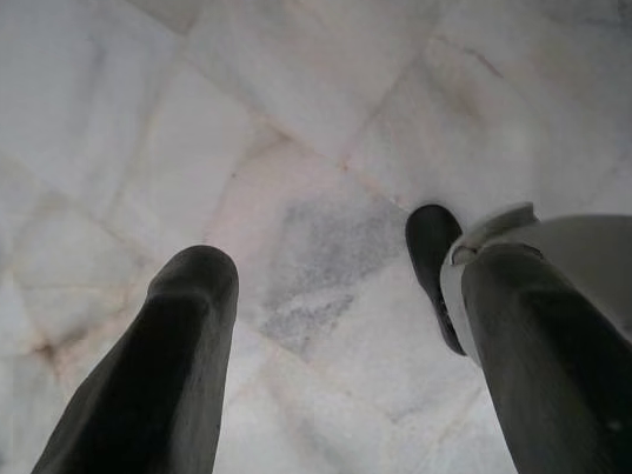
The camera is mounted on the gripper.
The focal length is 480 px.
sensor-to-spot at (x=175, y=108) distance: 62.5 cm.
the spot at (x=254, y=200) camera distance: 61.6 cm.
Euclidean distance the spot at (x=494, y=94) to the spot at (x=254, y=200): 31.8 cm.
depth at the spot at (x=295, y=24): 59.0 cm.
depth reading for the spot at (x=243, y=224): 62.1 cm.
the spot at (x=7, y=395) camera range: 70.4 cm.
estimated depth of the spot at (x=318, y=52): 58.8 cm.
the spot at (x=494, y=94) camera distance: 55.9 cm.
